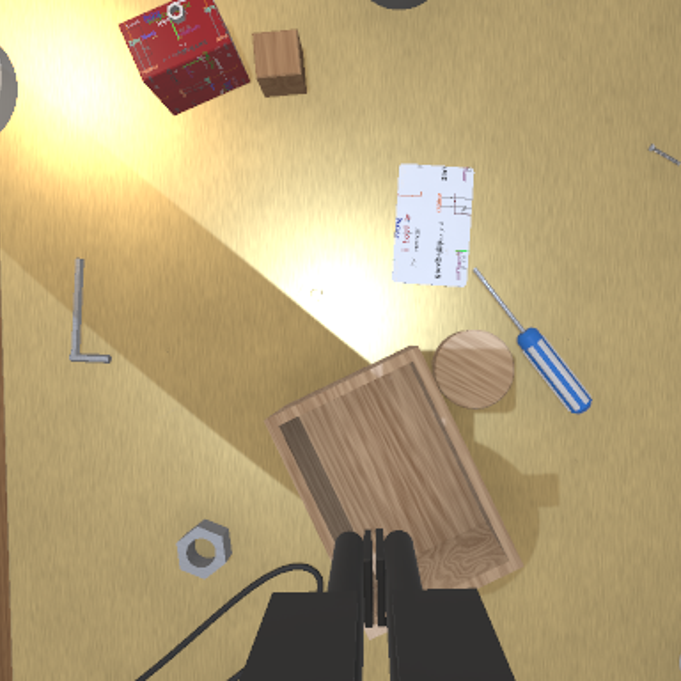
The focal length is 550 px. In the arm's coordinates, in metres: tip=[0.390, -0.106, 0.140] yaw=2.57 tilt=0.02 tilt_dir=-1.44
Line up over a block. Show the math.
Block: pixel (279, 62)
Where the gripper would land: (375, 429)
Offset right in the image ≈ -0.059 m
Offset up in the image ≈ 0.251 m
Image right, in the arm's axes = (cos(yaw), sin(yaw)) = (cos(2.57), sin(2.57)) = (-0.841, 0.541)
Image up, in the arm's axes = (-sin(yaw), cos(yaw)) = (-0.541, -0.841)
Move = offset right × image right + offset up × image up = -0.059 × (-0.841, 0.541) + 0.251 × (-0.541, -0.841) = (-0.086, -0.243) m
Target = tip + move = (0.390, -0.106) + (-0.086, -0.243) = (0.304, -0.349) m
Distance to move = √((-0.086)² + (-0.243)²) = 0.258 m
Already lined up (within 0.02 m)? 0.258 ≥ 0.02, so no
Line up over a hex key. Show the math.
Hex key: pixel (77, 321)
Where the gripper would land: (375, 429)
Offset right in the image ≈ -0.212 m
Offset up in the image ≈ 0.082 m
Image right, in the arm's axes = (cos(yaw), sin(yaw)) = (cos(2.57), sin(2.57)) = (-0.841, 0.541)
Image up, in the arm's axes = (-sin(yaw), cos(yaw)) = (-0.541, -0.841)
Move = offset right × image right + offset up × image up = -0.212 × (-0.841, 0.541) + 0.082 × (-0.541, -0.841) = (0.134, -0.184) m
Target = tip + move = (0.390, -0.106) + (0.134, -0.184) = (0.524, -0.290) m
Distance to move = √(0.134² + (-0.184)²) = 0.228 m
Already lined up (within 0.02 m)? 0.228 ≥ 0.02, so no
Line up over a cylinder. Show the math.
Cylinder: pixel (472, 369)
Where the gripper would land: (375, 429)
Offset right in the image ≈ 0.066 m
Offset up in the image ≈ 0.044 m
Image right, in the arm's axes = (cos(yaw), sin(yaw)) = (cos(2.57), sin(2.57)) = (-0.841, 0.541)
Image up, in the arm's axes = (-sin(yaw), cos(yaw)) = (-0.541, -0.841)
Move = offset right × image right + offset up × image up = 0.066 × (-0.841, 0.541) + 0.044 × (-0.541, -0.841) = (-0.079, -0.001) m
Target = tip + move = (0.390, -0.106) + (-0.079, -0.001) = (0.311, -0.107) m
Distance to move = √((-0.079)² + (-0.001)²) = 0.079 m
Already lined up (within 0.02 m)? 0.079 ≥ 0.02, so no
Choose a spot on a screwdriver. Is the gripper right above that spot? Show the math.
Screwdriver: pixel (547, 362)
Where the gripper would land: (375, 429)
Offset right in the image ≈ 0.119 m
Offset up in the image ≈ 0.047 m
Image right, in the arm's axes = (cos(yaw), sin(yaw)) = (cos(2.57), sin(2.57)) = (-0.841, 0.541)
Image up, in the arm's axes = (-sin(yaw), cos(yaw)) = (-0.541, -0.841)
Move = offset right × image right + offset up × image up = 0.119 × (-0.841, 0.541) + 0.047 × (-0.541, -0.841) = (-0.126, 0.025) m
Target = tip + move = (0.390, -0.106) + (-0.126, 0.025) = (0.264, -0.081) m
Distance to move = √((-0.126)² + 0.025²) = 0.128 m
Lined up (within 0.02 m)? 0.128 ≥ 0.02, so no
